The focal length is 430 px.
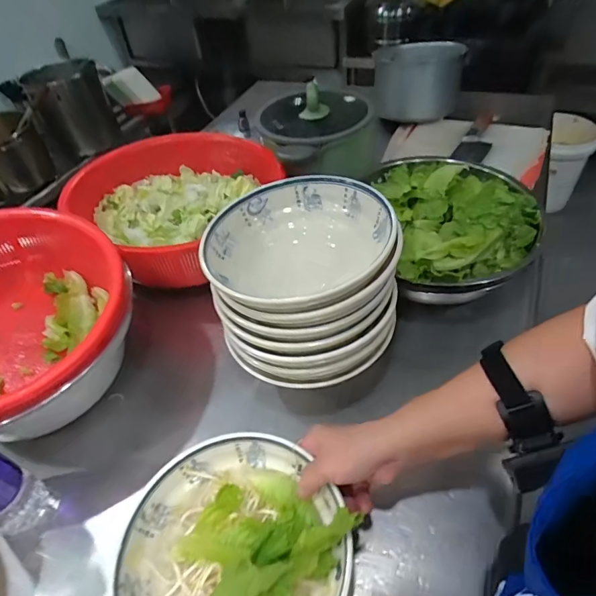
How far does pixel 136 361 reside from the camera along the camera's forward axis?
0.684 m

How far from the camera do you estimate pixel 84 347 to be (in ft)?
1.751

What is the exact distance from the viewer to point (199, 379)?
647 millimetres

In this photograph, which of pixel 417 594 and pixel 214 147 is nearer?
pixel 417 594

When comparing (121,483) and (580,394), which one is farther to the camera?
(121,483)

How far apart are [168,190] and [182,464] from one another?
59.5cm

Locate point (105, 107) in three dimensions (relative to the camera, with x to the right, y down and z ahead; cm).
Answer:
(-90.0, -89.1, 202.4)

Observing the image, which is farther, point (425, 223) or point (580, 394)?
point (425, 223)

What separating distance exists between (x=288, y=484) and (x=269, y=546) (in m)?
0.072

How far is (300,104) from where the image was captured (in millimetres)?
900

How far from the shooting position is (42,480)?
0.542 metres

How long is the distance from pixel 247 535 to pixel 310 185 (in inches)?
15.64

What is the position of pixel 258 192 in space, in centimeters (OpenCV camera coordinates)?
(-5.1, -13.3, 54.9)

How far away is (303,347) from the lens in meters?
0.459

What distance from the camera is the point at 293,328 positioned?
43.8 cm

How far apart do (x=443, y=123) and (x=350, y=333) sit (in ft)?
2.933

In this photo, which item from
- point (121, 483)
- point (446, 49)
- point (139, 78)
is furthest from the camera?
point (139, 78)

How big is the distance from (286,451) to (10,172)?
1910mm

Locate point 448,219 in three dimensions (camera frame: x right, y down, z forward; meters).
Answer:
(0.230, -0.119, 0.660)

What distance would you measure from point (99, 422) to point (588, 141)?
2444 mm

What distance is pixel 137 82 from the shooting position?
7.289 ft

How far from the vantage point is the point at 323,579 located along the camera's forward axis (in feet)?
1.287

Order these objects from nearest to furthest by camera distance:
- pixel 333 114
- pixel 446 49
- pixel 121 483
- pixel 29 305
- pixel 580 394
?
pixel 580 394 → pixel 121 483 → pixel 29 305 → pixel 333 114 → pixel 446 49
